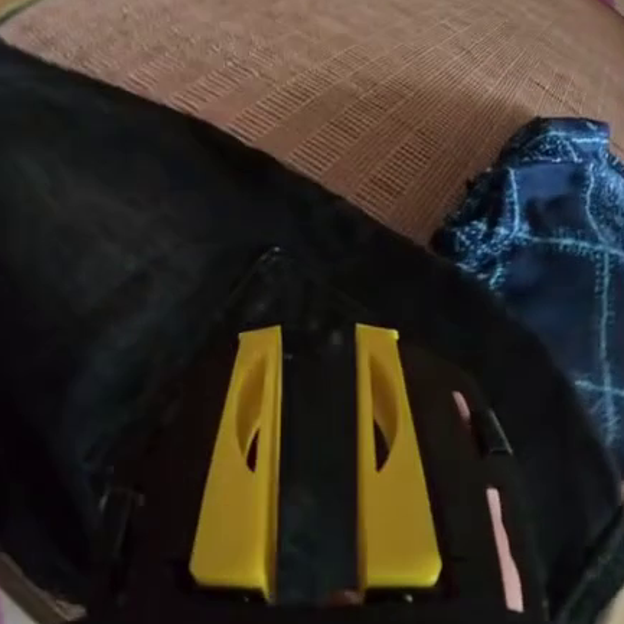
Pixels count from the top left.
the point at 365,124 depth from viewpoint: 460 millimeters
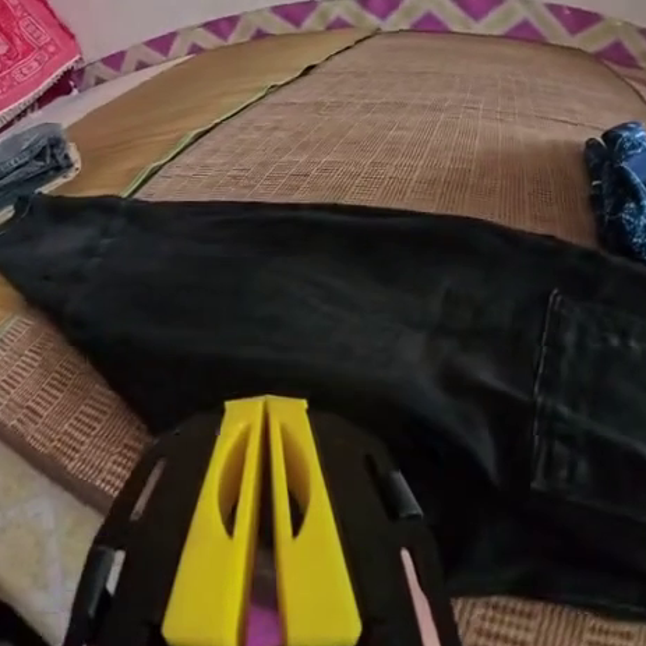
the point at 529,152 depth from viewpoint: 623 millimeters
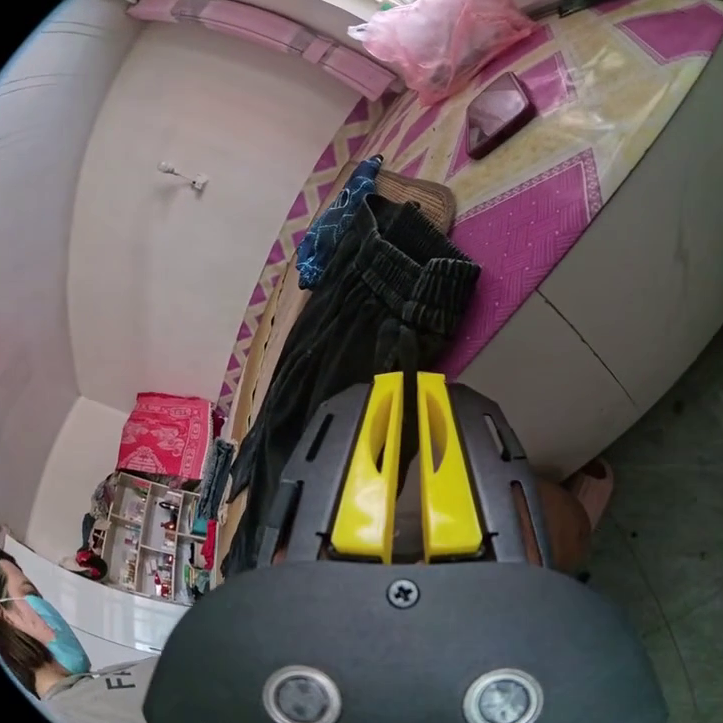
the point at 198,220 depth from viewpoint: 2204 millimeters
